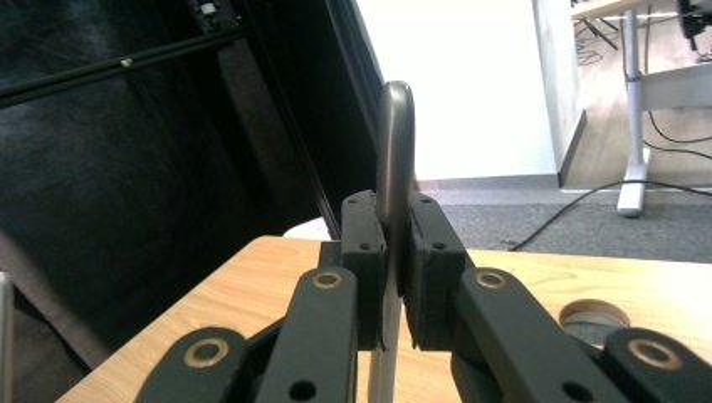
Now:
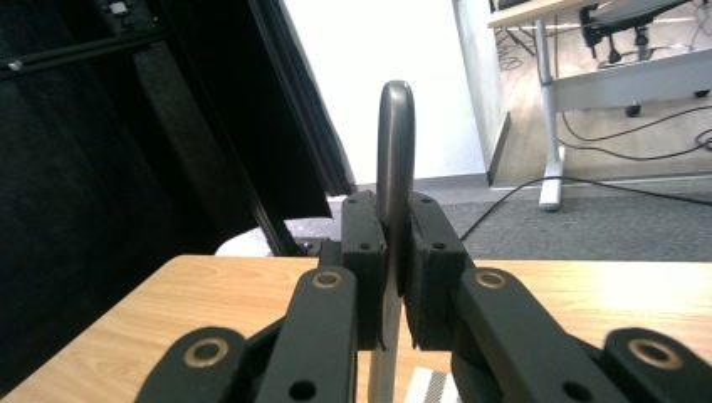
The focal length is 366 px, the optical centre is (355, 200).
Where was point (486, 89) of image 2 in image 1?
[561, 86]
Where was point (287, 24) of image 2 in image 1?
[358, 20]
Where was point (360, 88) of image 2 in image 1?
[426, 83]
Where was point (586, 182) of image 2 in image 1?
[676, 187]
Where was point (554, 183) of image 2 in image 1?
[636, 188]
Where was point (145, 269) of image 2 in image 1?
[219, 249]
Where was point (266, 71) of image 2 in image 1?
[338, 66]
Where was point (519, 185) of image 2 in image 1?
[594, 188]
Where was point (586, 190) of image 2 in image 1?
[675, 196]
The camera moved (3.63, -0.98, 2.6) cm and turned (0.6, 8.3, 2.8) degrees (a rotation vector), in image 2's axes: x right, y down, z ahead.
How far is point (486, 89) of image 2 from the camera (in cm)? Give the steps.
In image 1: (561, 86)
Lens distortion: small
Corrected for the turn = (561, 86) rotated by (-0.6, -8.3, -2.8) degrees = (490, 89)
Shift in x = 490 − 486 = 4 px, too small to triangulate
Depth ≈ 174.6 cm
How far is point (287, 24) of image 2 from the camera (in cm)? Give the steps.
In image 1: (358, 20)
Lens distortion: small
Corrected for the turn = (358, 20) rotated by (-0.6, -8.3, -2.8) degrees = (296, 24)
Shift in x = 296 − 287 = 9 px, too small to triangulate
Depth ≈ 170.5 cm
